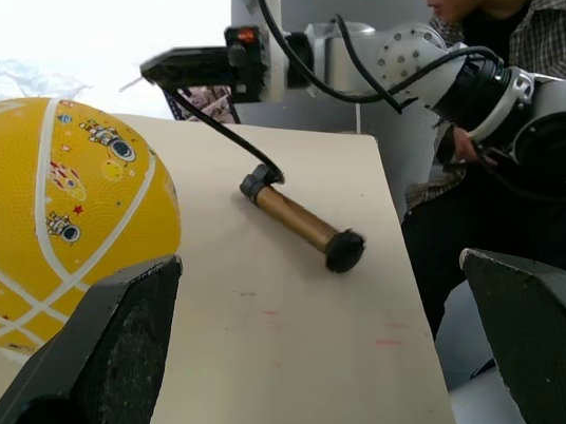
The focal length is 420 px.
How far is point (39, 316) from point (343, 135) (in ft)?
2.317

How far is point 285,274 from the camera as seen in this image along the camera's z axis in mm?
400

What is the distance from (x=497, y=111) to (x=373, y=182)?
293 millimetres

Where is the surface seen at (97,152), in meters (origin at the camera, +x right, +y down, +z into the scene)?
(-0.112, -0.036, 0.251)

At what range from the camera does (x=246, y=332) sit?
1.090 feet

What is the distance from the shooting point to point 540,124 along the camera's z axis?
314 millimetres

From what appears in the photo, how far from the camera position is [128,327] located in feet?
0.229

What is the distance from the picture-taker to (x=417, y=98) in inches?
13.62

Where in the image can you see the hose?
[221, 130]

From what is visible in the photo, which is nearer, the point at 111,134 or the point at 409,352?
the point at 111,134

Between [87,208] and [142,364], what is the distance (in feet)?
0.610

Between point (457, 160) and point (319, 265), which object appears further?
point (457, 160)

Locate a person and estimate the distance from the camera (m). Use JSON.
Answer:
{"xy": [536, 35], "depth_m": 0.832}

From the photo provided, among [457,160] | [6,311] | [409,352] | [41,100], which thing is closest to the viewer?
[6,311]

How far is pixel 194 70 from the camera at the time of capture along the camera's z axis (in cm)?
33.4

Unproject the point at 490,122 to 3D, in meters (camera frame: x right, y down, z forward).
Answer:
(0.168, -0.072, 0.334)

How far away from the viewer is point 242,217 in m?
0.487

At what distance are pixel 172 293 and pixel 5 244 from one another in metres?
0.169

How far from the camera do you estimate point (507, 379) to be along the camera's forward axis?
8.3 cm
